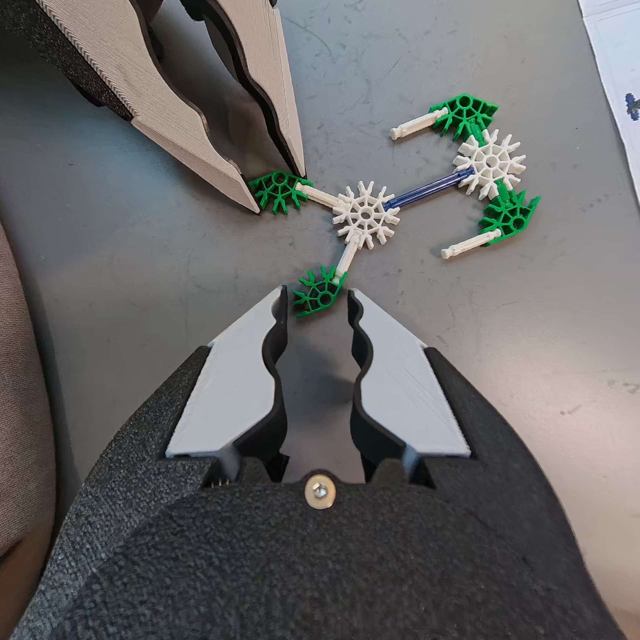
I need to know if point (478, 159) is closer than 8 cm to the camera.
no
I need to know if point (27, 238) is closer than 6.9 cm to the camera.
no
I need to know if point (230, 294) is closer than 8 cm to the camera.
no
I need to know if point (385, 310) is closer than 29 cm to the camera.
yes
